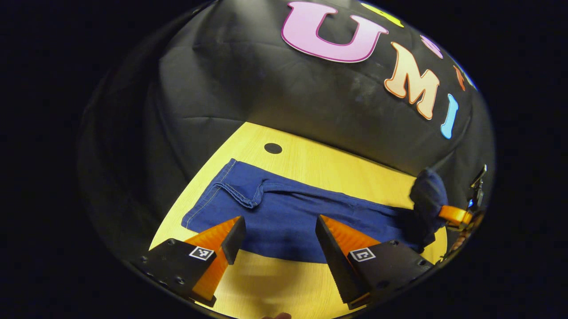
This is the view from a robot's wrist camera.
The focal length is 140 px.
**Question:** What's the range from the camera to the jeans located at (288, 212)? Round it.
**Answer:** 27 centimeters.

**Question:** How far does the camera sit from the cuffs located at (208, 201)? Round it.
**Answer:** 23 centimeters.

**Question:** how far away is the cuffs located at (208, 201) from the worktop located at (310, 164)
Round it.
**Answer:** 30 centimeters.

